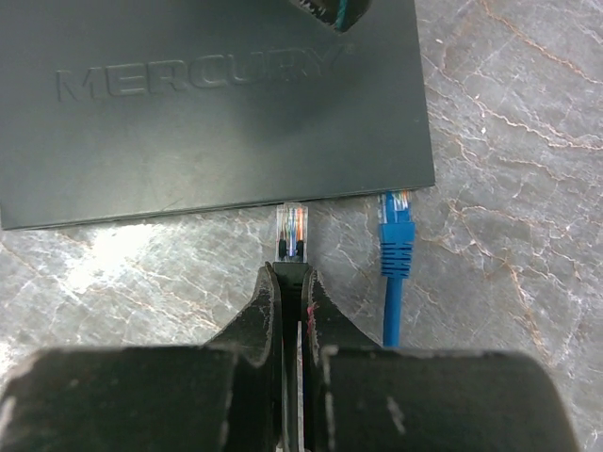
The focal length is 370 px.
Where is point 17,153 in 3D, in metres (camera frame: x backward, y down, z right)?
(-0.132, -0.027, -0.102)

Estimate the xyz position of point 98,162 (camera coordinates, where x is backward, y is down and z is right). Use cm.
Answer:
(-13.2, -2.3, -7.3)

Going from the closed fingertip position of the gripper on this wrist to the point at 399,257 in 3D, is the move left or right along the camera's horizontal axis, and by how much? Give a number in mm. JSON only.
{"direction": "right", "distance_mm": 41}

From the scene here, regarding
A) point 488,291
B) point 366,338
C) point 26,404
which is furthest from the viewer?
point 488,291

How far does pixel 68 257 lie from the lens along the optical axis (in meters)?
0.155

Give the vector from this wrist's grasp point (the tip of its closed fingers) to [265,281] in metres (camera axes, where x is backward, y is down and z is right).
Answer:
(0.022, -0.002, -0.010)

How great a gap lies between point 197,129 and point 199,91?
1.4 cm

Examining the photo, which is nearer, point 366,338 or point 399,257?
point 366,338

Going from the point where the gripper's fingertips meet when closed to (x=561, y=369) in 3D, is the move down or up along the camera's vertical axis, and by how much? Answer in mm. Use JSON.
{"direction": "down", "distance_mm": 42}

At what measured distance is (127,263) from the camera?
15.6cm

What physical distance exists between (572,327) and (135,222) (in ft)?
0.642

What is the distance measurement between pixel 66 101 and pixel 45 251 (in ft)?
0.213

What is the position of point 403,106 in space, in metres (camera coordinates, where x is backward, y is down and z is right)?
(-0.135, -0.044, 0.038)

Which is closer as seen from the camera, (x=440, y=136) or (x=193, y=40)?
(x=193, y=40)

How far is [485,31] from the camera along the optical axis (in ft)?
0.532

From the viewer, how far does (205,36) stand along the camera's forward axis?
0.134 metres

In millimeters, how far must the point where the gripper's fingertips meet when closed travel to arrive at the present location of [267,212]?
31

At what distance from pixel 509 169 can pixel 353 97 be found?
80 millimetres

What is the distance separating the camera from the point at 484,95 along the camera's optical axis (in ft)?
0.530

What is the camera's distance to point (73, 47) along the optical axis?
13.3 centimetres

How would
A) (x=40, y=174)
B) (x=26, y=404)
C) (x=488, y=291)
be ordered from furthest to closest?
1. (x=488, y=291)
2. (x=40, y=174)
3. (x=26, y=404)

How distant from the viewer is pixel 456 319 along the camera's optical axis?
0.159 m

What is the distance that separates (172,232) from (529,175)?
158 millimetres

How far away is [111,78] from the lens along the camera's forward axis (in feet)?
0.435

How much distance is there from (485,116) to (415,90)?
0.156 feet

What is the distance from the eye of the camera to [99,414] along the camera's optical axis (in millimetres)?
31

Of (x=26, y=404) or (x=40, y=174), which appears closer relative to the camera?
(x=26, y=404)
